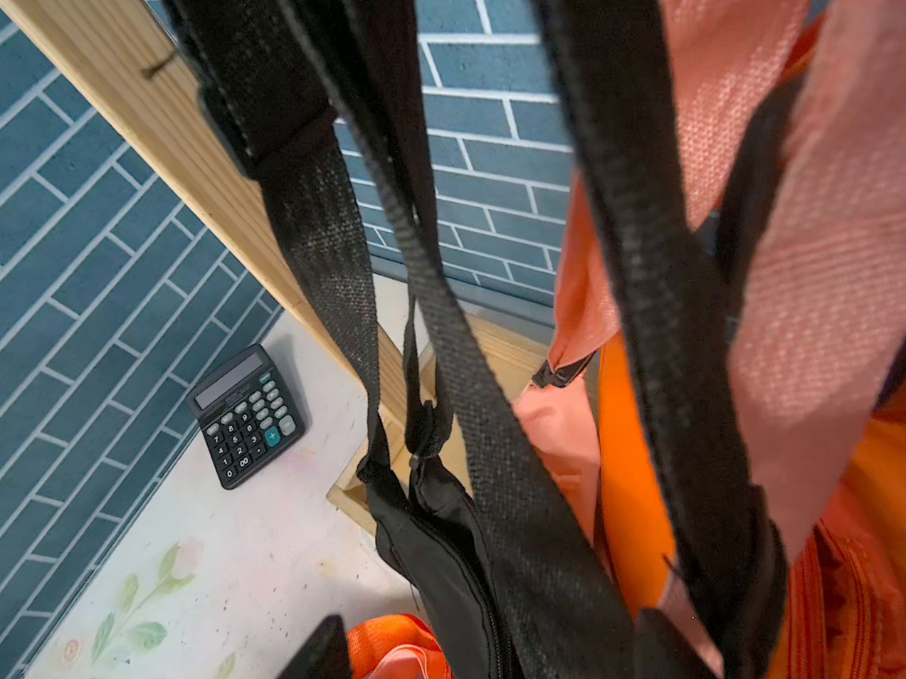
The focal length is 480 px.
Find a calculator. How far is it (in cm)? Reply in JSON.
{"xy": [241, 402], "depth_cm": 61.1}
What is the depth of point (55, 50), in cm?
20.1
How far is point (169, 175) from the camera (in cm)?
25.4
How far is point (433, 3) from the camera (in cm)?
33.1
